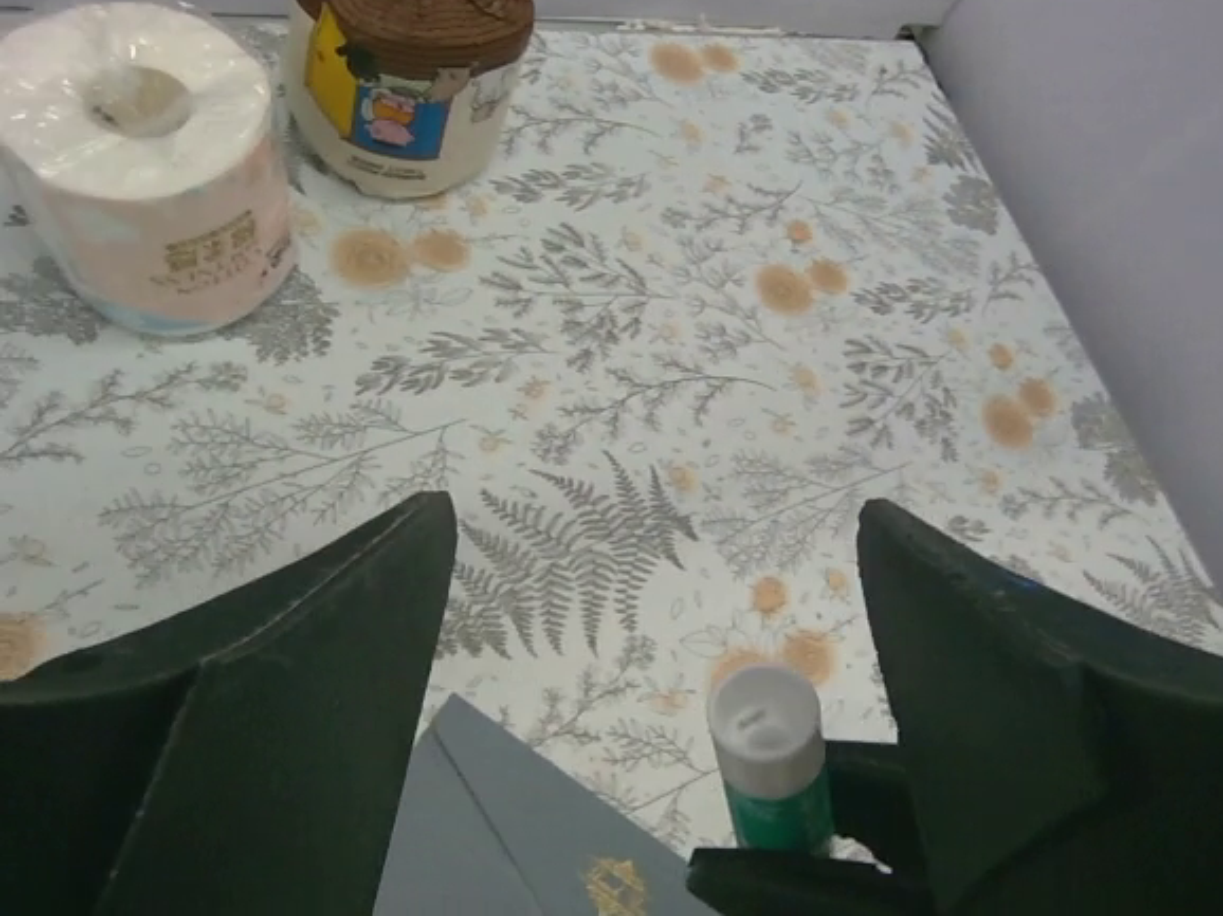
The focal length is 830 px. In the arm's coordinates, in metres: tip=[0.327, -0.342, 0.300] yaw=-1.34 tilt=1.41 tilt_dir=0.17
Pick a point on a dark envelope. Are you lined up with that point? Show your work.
Dark envelope: at (500, 836)
Spot straight below the gripper: (437, 736)
Offset right in the image ≈ 0.033 m
Offset up in the image ≈ -0.040 m
Image right, in the arm's axes = (cos(yaw), sin(yaw)) = (cos(-1.34), sin(-1.34)) = (0.229, -0.973)
Image up, in the arm's axes = (-sin(yaw), cos(yaw)) = (0.973, 0.229)
Move = offset right × image right + offset up × image up = 0.033 × (0.229, -0.973) + (-0.040) × (0.973, 0.229) = (-0.031, -0.041) m
Goal = tip + move = (0.327, -0.342) + (-0.031, -0.041) = (0.296, -0.383) m
Distance to move = √((-0.031)² + (-0.041)²) = 0.051 m
Lined up (within 0.02 m)? 0.051 ≥ 0.02, so no
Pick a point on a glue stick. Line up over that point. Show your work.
Glue stick: at (764, 713)
Spot straight below the gripper: (437, 736)
Offset right in the image ≈ 0.021 m
Offset up in the image ≈ -0.033 m, ignoring height (the point only appears above the landing spot because of the viewpoint)
Image right, in the arm's axes = (cos(yaw), sin(yaw)) = (cos(-1.34), sin(-1.34)) = (0.229, -0.973)
Image up, in the arm's axes = (-sin(yaw), cos(yaw)) = (0.973, 0.229)
Move = offset right × image right + offset up × image up = 0.021 × (0.229, -0.973) + (-0.033) × (0.973, 0.229) = (-0.027, -0.028) m
Goal = tip + move = (0.327, -0.342) + (-0.027, -0.028) = (0.300, -0.370) m
Distance to move = √((-0.027)² + (-0.028)²) = 0.039 m
Lined up already (within 0.02 m)? 0.039 ≥ 0.02, so no
